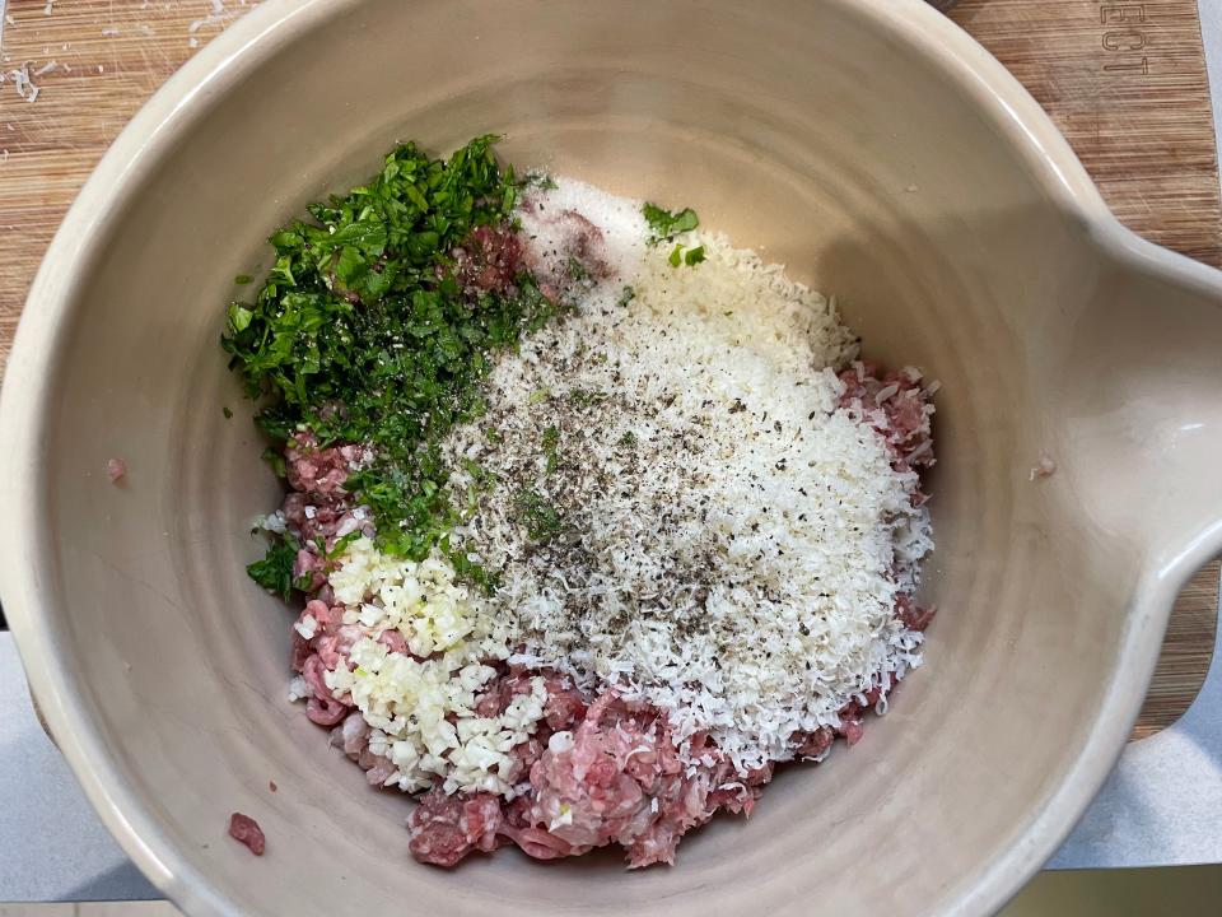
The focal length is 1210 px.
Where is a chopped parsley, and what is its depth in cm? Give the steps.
Pixel: (386, 331)
Edges: (283, 591), (424, 156)
Apparent size = √((424 - 283)² + (591 - 156)²) = 457 px
Real size ≈ 9.9 cm
Depth = focal length × real size / apparent size = 1210 × 9.9 / 457 = 26.2 cm
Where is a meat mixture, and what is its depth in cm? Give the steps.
Pixel: (575, 510)
Edges: (311, 209), (805, 759)
Apparent size = √((805 - 311)² + (759 - 209)²) = 739 px
Real size ≈ 15.8 cm
Depth = focal length × real size / apparent size = 1210 × 15.8 / 739 = 25.9 cm
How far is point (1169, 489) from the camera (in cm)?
21.5
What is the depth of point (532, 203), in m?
0.281
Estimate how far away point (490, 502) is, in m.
0.262
